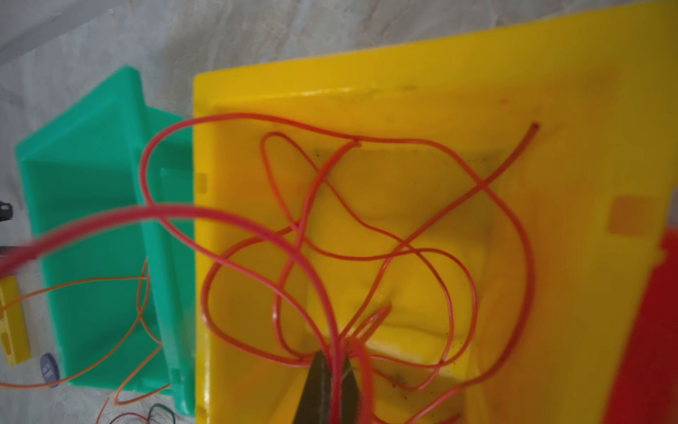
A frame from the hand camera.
Relative to the gripper, how far over to the left or right is the yellow plastic bin located at column 582, row 74?
=> right by 0.048 metres
I'd like to know the vertical offset, gripper frame, from my fingers' line to the yellow plastic bin located at column 582, row 74.
=> up by 0.092 metres
